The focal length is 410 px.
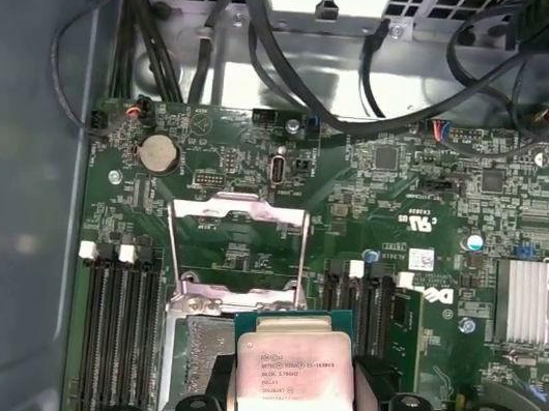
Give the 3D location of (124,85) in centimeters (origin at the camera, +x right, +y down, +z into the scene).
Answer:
(-8.8, -7.1, 24.2)

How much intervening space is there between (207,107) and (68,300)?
0.423 feet

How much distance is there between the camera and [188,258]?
220mm

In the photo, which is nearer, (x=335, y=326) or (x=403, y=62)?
(x=335, y=326)

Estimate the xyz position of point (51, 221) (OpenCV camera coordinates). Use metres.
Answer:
(-0.109, 0.008, 0.198)

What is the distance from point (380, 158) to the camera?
22.3cm

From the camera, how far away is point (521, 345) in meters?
0.212

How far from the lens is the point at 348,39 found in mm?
243

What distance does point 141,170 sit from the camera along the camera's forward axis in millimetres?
225

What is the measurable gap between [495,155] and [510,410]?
0.140 m

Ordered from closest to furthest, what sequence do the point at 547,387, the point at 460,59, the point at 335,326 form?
the point at 335,326
the point at 547,387
the point at 460,59

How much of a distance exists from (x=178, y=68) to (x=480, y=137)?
0.176 m

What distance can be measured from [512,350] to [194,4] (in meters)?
0.260

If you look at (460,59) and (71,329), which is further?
(460,59)

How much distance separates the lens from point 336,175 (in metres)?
0.223

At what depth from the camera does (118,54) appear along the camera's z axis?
0.805 ft

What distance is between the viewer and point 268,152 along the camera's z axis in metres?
0.225

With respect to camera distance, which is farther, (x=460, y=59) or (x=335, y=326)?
(x=460, y=59)

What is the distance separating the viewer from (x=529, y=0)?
0.564 ft

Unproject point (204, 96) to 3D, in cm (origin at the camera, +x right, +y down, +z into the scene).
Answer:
(-4.1, -6.4, 24.3)

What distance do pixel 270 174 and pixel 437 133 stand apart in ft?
0.286

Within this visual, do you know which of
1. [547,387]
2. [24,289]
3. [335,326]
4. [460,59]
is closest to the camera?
[335,326]

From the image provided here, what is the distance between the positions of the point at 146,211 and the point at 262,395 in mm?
118
